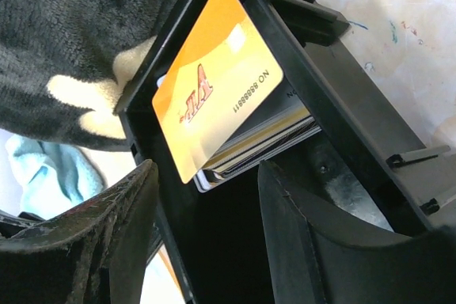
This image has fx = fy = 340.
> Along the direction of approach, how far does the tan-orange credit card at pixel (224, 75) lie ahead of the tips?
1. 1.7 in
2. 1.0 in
2
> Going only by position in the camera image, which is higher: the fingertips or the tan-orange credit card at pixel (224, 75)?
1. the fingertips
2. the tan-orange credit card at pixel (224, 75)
2
